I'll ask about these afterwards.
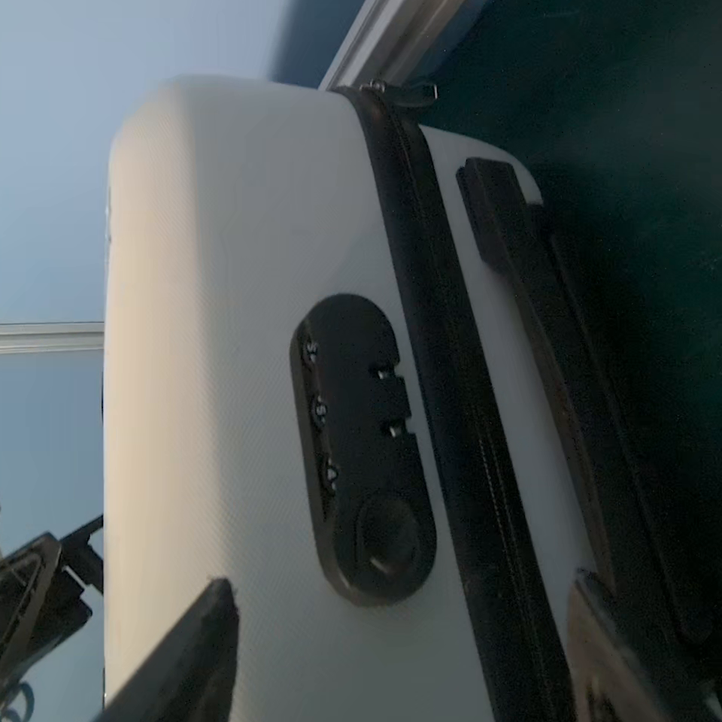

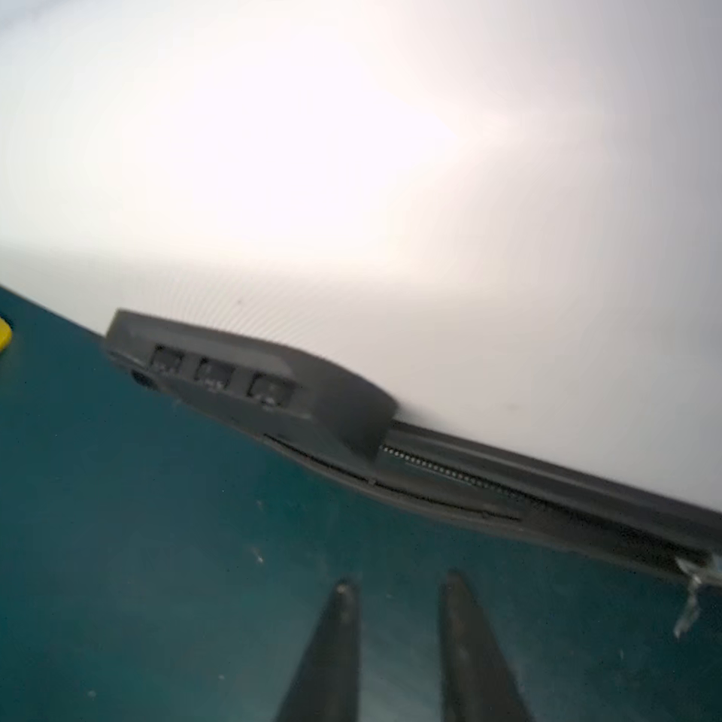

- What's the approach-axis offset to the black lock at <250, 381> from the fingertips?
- 20 mm.
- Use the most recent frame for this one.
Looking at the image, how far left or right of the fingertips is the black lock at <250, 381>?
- 25 mm left.
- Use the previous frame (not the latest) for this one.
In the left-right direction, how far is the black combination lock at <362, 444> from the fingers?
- 6 mm left.
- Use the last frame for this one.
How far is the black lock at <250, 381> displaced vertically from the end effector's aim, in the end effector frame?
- 34 mm up.
